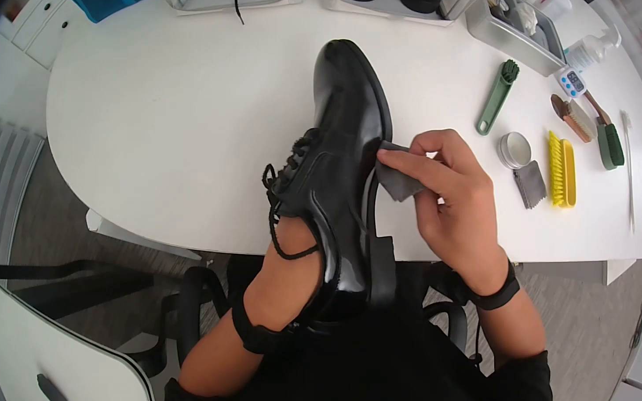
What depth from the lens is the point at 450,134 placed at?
199mm

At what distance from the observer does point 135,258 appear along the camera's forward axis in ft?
3.214

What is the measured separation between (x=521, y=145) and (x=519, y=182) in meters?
0.060

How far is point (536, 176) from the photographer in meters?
0.335

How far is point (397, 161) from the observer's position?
0.217 m

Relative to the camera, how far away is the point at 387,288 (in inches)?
9.85

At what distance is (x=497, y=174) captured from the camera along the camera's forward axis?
1.137 feet

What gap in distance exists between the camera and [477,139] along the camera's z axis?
1.150 feet

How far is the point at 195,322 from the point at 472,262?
42.9cm

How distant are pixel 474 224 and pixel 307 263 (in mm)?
138

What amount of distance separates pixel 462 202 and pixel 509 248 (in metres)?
0.245

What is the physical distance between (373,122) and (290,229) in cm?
12.0

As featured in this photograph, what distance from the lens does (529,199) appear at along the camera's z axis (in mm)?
334

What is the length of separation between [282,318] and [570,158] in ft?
1.776

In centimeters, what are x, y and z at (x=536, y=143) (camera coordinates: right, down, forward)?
(37.1, -11.7, 35.5)

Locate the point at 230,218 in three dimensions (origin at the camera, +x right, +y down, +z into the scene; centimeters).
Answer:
(-10.8, 1.9, 30.7)

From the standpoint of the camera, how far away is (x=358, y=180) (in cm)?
23.1

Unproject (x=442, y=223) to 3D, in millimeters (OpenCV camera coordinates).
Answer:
(101, 18, 207)
